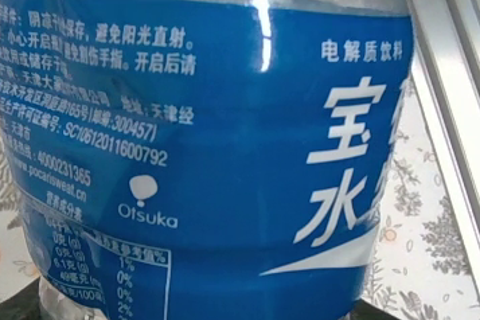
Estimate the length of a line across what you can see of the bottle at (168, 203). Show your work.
Real span ≈ 5.0 cm
Endpoints: (22, 203), (377, 203)
Apparent span = 377 − 22 = 355 px
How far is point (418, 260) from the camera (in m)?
0.352
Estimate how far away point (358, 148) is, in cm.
6.2
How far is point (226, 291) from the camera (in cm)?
6.6
